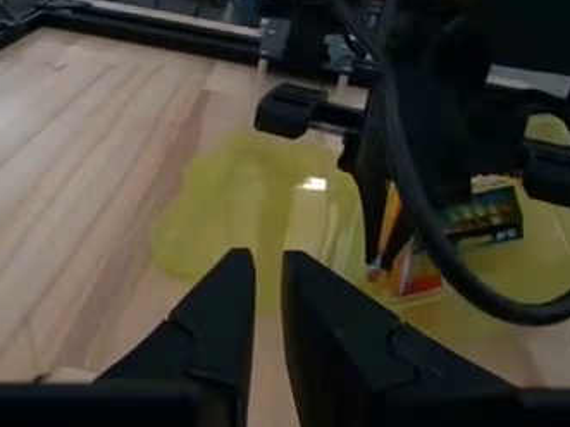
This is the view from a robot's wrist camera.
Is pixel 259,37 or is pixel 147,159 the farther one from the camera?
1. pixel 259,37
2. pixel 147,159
1
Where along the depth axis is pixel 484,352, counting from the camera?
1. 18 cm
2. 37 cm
2
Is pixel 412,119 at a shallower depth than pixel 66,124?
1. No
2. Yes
2
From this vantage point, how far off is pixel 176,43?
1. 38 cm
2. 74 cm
2
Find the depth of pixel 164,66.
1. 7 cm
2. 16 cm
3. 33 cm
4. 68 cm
4
